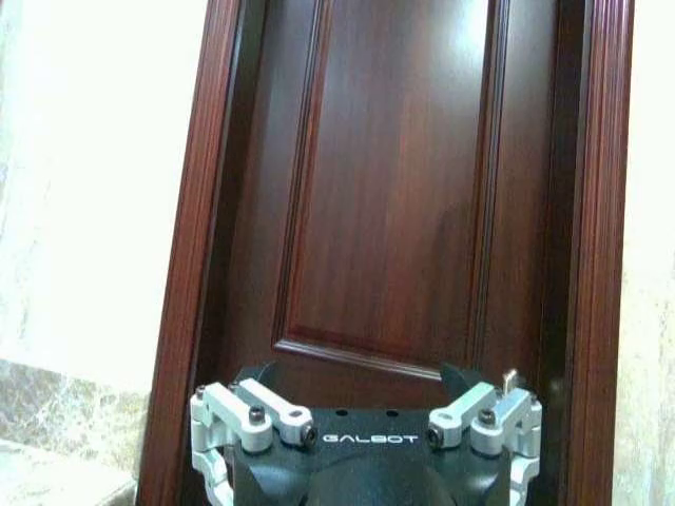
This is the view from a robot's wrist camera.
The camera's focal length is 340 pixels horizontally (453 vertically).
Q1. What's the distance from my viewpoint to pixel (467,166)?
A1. 0.756 m

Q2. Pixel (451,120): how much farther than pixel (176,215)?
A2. 0.105 m

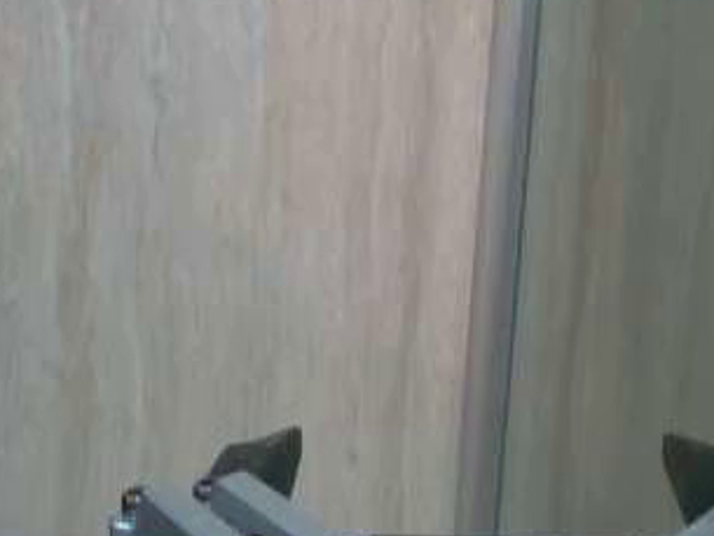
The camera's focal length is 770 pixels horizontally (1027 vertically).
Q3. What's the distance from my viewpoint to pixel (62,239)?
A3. 0.633 m

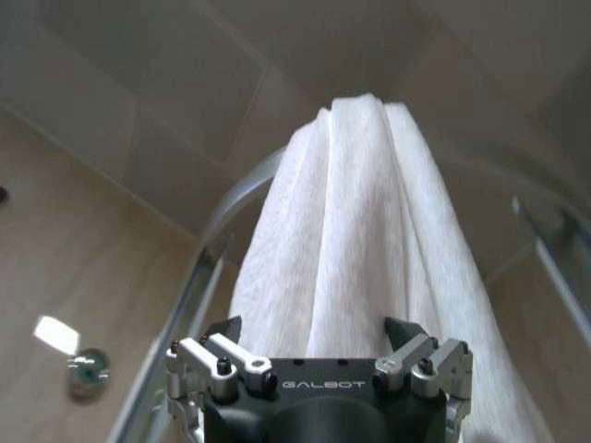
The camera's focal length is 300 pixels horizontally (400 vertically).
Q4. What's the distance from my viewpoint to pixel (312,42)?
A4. 0.770 m

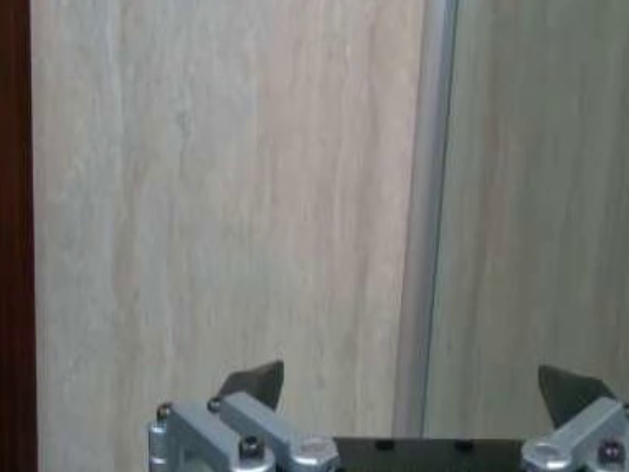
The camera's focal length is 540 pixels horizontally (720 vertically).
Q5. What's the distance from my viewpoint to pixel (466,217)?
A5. 0.759 m

